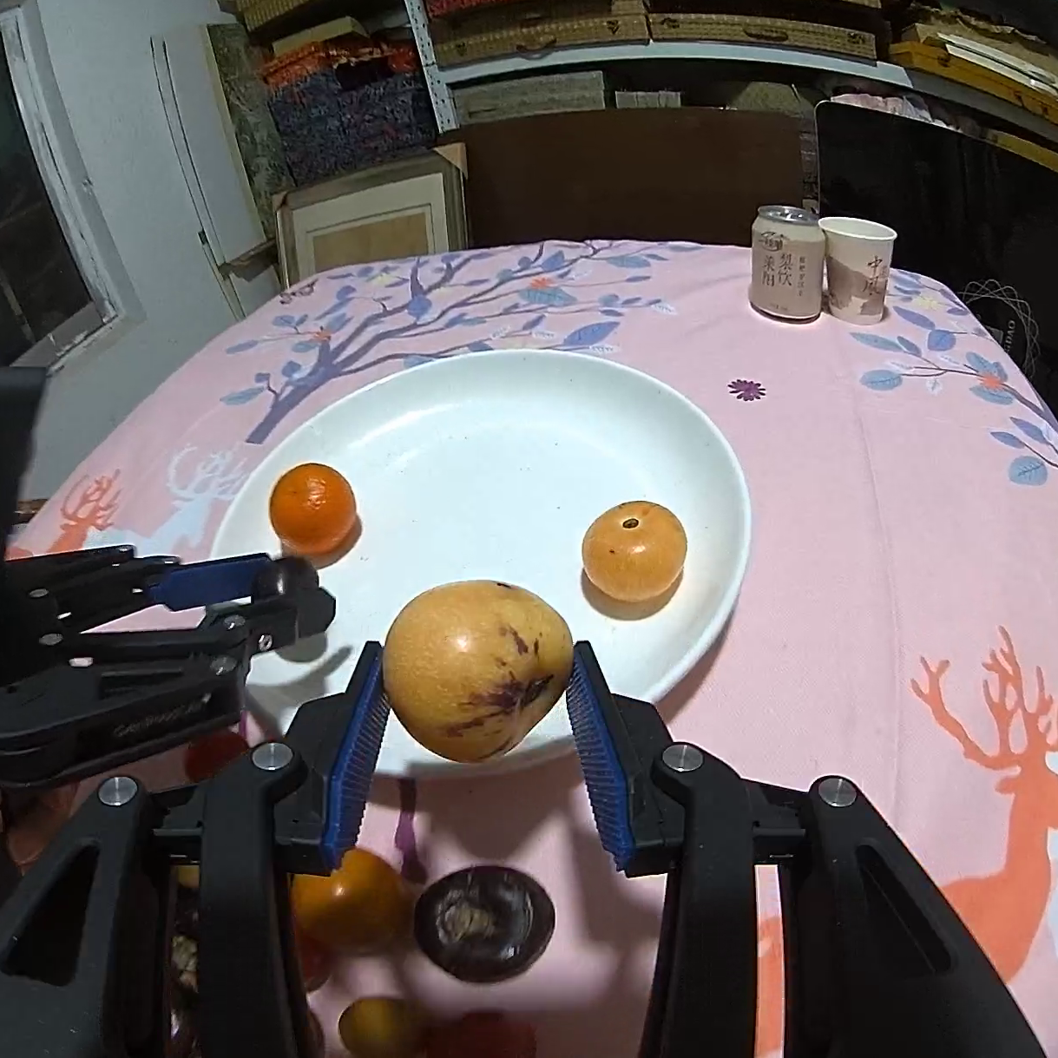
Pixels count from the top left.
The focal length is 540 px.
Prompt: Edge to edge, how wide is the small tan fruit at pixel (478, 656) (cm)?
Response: roughly 3.6 centimeters

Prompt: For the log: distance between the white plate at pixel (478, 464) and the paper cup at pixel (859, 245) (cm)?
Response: roughly 35.8 centimeters

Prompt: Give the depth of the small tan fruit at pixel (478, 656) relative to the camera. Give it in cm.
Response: roughly 9.7 centimeters

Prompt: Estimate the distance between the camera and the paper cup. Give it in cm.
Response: roughly 30.4 centimeters

